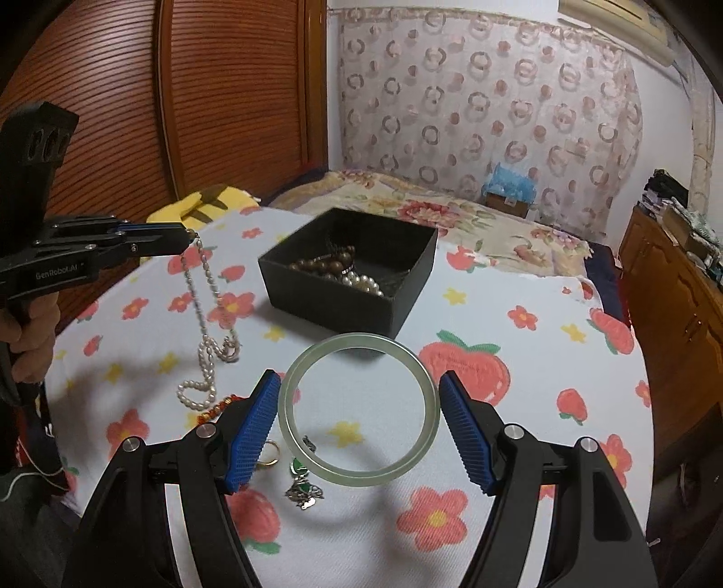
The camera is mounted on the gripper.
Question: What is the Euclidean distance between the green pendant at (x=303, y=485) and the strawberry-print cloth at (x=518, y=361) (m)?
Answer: roughly 0.198 metres

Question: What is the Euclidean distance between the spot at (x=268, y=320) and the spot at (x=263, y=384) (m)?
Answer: roughly 0.161 metres

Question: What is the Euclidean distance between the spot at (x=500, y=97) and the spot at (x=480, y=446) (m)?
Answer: roughly 2.118 metres

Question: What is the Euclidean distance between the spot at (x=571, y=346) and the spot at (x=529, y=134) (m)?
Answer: roughly 1.921 metres

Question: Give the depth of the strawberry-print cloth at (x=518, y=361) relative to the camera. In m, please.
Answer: Close to 0.214 metres.

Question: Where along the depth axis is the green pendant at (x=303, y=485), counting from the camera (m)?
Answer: The green pendant at (x=303, y=485) sits about 0.142 metres away.

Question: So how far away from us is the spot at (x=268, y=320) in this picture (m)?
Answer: Looks like 0.256 metres.

